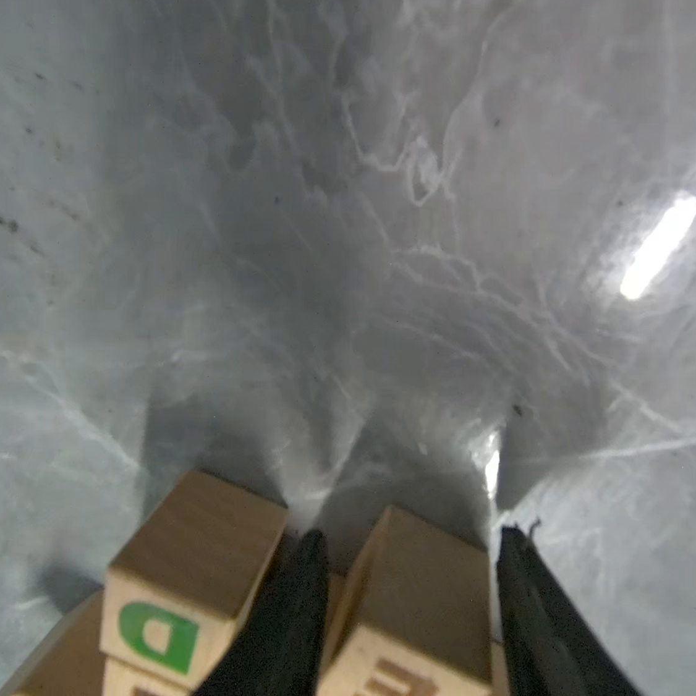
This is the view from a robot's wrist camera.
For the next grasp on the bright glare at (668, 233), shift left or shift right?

right

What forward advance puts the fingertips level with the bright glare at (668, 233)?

11 mm

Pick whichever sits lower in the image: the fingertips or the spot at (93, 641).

the spot at (93, 641)

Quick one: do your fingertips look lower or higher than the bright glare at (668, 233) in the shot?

lower

